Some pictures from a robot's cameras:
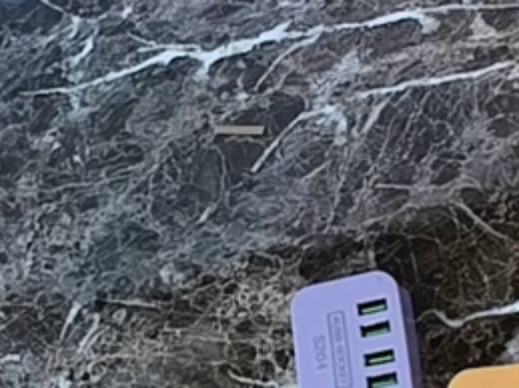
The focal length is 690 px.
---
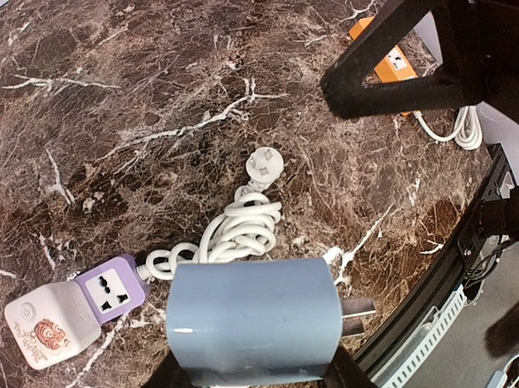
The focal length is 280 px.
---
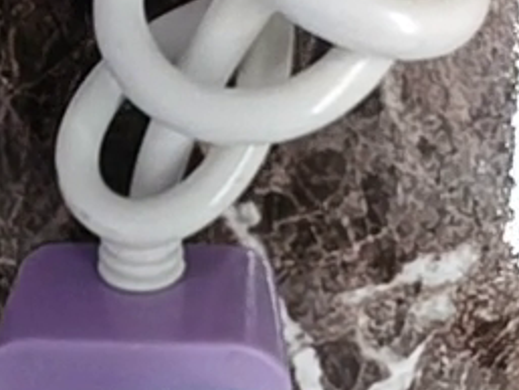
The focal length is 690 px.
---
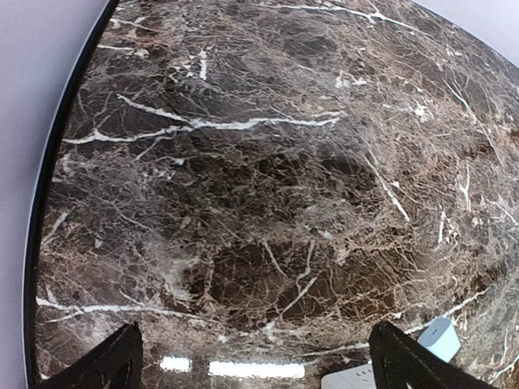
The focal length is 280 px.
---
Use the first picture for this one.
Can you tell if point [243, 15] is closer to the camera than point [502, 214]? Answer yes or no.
no
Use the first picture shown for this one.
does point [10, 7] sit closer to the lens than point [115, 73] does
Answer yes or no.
no
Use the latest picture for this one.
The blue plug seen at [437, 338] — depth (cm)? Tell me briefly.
Estimated at 22.1 cm.
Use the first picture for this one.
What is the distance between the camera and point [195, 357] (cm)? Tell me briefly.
The camera is 34.2 cm from point [195, 357].
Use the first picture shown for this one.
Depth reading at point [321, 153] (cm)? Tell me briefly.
It's roughly 35.4 cm from the lens.
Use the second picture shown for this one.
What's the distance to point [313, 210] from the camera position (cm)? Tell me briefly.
Somewhere near 30.7 cm.
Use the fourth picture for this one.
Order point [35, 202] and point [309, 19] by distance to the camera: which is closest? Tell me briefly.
It looks like point [35, 202] is nearer.
